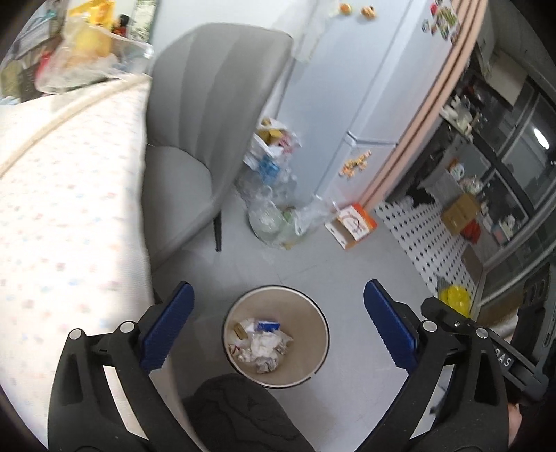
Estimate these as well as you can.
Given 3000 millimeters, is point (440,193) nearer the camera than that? yes
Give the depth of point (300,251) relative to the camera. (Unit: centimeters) 109.6 centimeters
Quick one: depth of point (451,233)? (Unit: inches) 71.6 inches
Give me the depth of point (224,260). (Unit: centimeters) 94.6 centimeters
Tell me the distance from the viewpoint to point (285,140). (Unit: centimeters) 106.6 centimeters
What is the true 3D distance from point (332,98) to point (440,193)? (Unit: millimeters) 2264 millimeters
